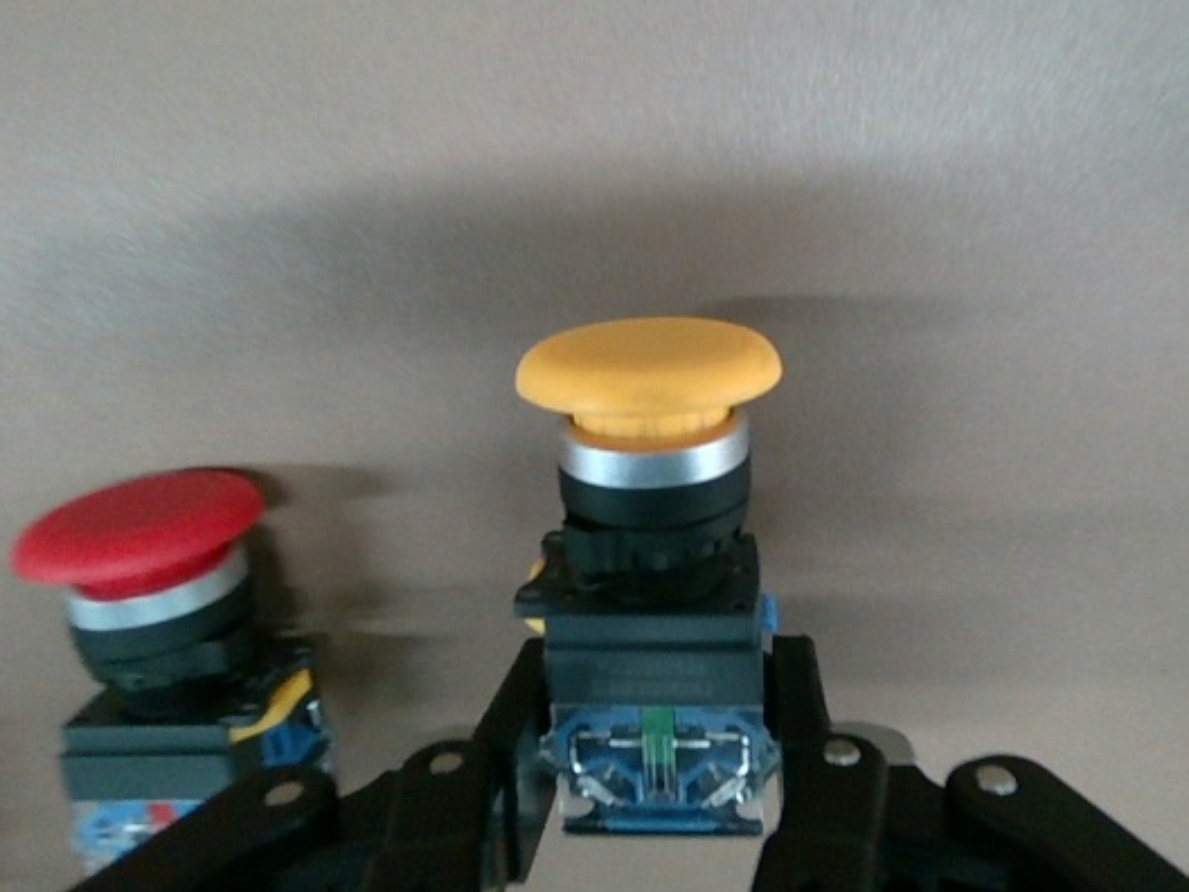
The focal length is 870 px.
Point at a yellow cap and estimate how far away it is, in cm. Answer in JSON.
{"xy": [640, 379], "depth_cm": 13.0}
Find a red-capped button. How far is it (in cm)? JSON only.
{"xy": [140, 537], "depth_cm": 15.2}
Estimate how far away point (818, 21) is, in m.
0.153
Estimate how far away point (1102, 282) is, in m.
0.160
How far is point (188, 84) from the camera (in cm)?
16.1
